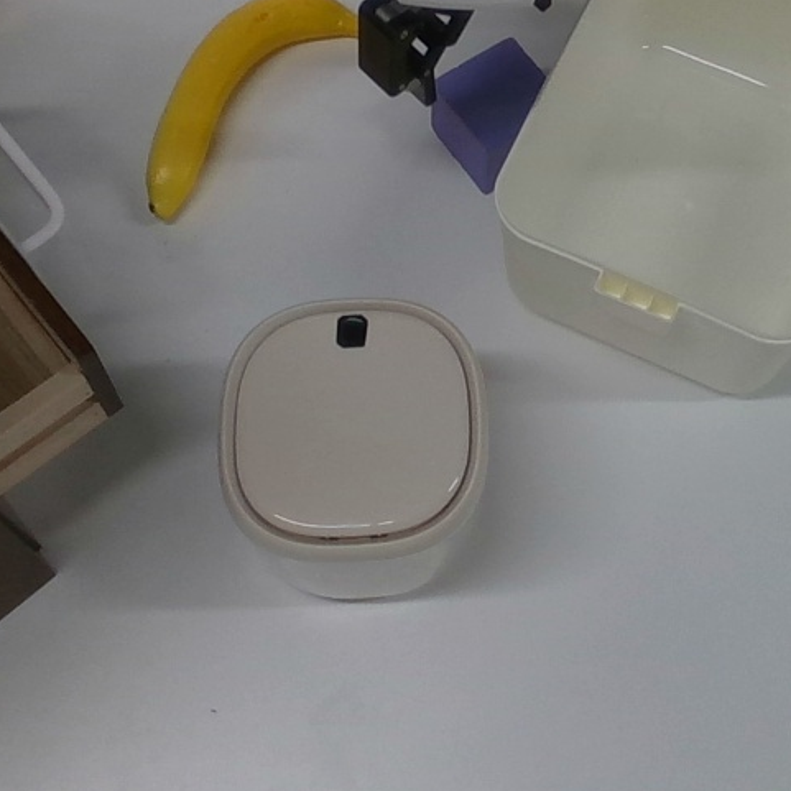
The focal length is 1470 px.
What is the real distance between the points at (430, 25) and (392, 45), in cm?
4.2
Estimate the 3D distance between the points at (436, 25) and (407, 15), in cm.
3.6
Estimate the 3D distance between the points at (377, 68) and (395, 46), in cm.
3.6
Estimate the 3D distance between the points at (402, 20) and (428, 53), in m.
0.04
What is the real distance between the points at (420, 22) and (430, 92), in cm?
5.5
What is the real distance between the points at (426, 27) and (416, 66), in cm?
2.3
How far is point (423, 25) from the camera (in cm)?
78.2
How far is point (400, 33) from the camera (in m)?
0.74
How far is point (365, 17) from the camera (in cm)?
74.9
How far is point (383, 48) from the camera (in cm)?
75.5
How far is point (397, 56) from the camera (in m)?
0.76
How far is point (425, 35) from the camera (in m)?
0.78
